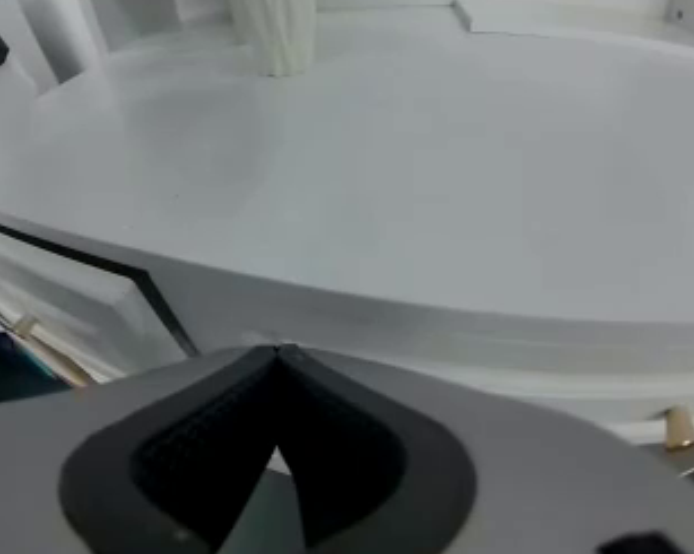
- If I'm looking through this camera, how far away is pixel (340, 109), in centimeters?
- About 21.2 centimetres.
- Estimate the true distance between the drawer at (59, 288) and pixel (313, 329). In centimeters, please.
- About 14.1 centimetres.
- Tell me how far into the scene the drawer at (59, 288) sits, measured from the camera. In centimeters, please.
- About 15.1 centimetres.
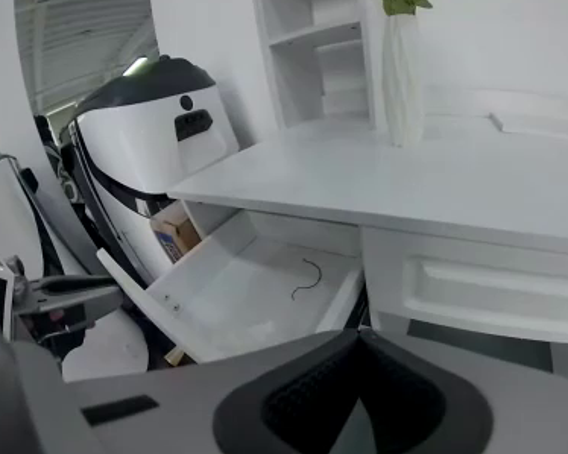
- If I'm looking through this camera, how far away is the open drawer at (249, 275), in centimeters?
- About 48.9 centimetres.
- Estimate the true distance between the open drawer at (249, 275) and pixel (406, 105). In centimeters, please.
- About 42.9 centimetres.
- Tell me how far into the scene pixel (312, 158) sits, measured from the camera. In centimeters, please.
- About 37.7 centimetres.
